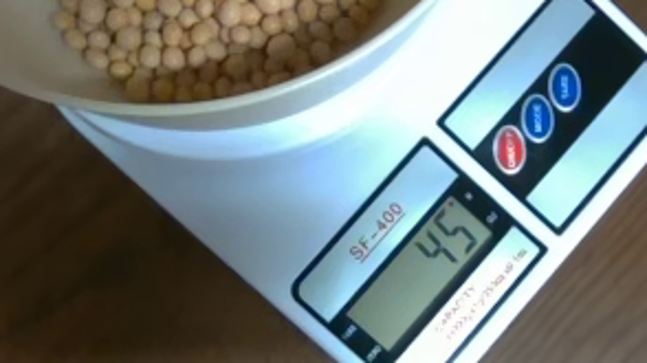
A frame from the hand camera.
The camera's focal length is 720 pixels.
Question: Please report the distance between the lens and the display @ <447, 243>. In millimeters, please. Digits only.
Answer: 238

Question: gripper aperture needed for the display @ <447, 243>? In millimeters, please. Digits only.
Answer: 20

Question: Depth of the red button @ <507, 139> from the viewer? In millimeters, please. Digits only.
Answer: 241

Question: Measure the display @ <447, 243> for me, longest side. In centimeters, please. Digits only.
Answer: 5.2

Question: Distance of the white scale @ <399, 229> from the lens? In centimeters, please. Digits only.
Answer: 23.7

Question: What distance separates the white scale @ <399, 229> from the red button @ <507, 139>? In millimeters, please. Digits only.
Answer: 48

